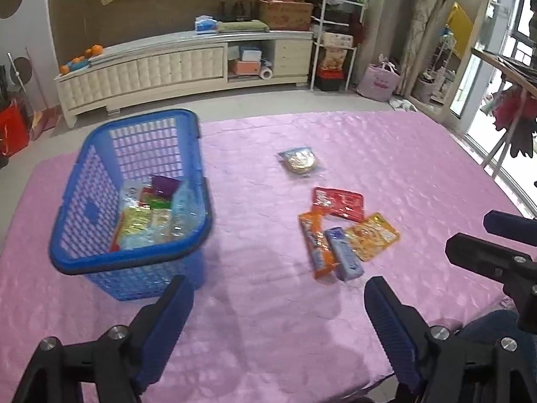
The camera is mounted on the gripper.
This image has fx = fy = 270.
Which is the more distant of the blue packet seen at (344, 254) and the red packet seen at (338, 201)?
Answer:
red packet
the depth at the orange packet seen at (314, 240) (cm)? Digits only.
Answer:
36.6
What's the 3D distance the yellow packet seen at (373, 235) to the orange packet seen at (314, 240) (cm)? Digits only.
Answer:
10.0
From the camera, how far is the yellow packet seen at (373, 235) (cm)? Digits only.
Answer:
39.1
